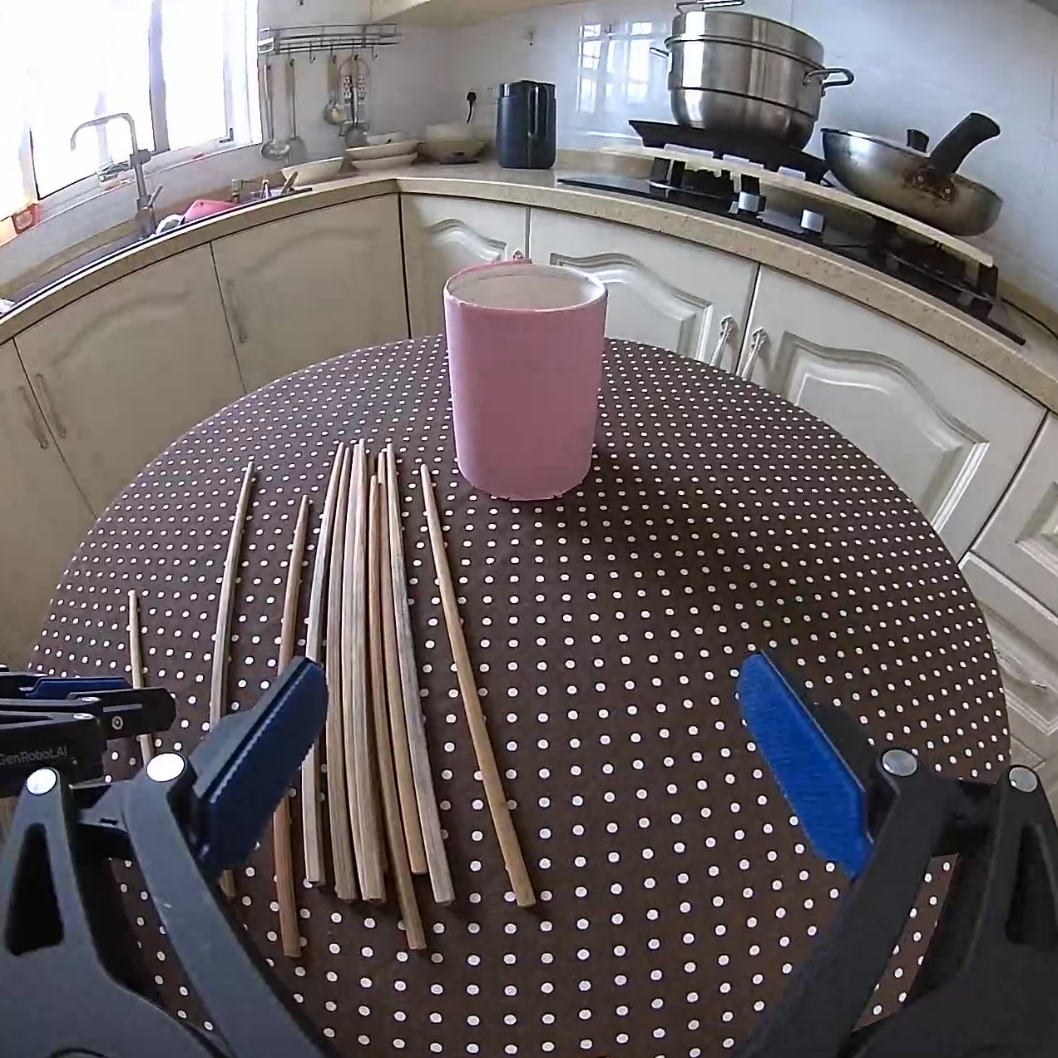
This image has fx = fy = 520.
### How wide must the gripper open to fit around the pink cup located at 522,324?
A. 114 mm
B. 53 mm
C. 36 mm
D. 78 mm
D. 78 mm

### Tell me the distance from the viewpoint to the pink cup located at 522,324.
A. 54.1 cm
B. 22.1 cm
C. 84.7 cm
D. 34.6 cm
B. 22.1 cm

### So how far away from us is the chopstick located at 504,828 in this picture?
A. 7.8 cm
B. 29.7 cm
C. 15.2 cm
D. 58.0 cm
C. 15.2 cm

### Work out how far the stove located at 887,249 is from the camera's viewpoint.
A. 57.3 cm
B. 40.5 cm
A. 57.3 cm

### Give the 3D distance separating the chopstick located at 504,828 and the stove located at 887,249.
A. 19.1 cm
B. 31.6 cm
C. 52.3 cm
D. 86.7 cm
D. 86.7 cm

